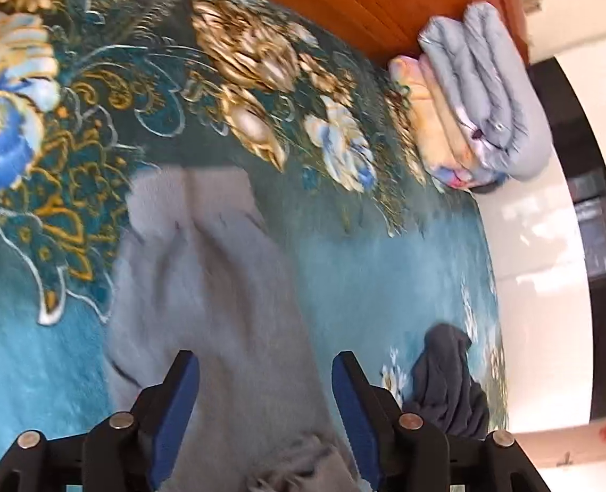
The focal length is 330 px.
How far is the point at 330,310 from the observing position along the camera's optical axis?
0.431 meters

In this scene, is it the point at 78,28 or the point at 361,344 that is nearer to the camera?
the point at 78,28

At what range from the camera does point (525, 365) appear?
1.574 meters

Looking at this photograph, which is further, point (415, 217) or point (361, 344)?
point (415, 217)

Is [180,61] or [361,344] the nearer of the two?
[180,61]

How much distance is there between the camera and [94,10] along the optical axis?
250 millimetres

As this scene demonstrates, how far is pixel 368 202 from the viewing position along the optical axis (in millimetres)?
598

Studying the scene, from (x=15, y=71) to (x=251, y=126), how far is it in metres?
0.300

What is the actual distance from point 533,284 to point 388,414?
1923 millimetres

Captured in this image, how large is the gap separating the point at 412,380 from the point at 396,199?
37.8 cm

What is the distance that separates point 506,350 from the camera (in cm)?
163.8

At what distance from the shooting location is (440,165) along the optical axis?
0.930m

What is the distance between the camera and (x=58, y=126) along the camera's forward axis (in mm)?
211

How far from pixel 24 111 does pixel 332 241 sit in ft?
1.349

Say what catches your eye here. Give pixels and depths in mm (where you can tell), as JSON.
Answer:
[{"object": "dark navy garment", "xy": [448, 386], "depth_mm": 538}, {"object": "grey fleece garment", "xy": [213, 280]}]

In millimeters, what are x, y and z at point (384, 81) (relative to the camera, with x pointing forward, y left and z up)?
(901, -261, 505)

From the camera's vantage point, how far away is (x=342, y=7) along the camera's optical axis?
0.654m

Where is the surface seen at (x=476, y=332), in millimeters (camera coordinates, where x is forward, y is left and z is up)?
(972, -592, -276)
